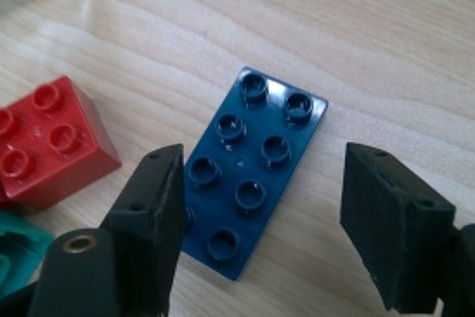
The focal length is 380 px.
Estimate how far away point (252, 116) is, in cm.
11.6
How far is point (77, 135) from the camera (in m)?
0.114
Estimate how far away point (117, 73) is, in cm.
14.6
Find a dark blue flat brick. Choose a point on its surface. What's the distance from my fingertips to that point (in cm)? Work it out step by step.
Where the fingertips would meet: pixel (263, 167), depth ~ 11.2 cm
Dark blue flat brick: pixel (253, 167), depth ~ 11.9 cm
Forward = object depth - fingertip depth = 11.9 - 11.2 = 0.7 cm
Right of the fingertips ~ -0.2 cm
Down from the fingertips ~ 0.0 cm
Distance = sqrt(forward**2 + right**2 + down**2) = sqrt(0.7**2 + (-0.2)**2 + 0.0**2) = 0.7 cm
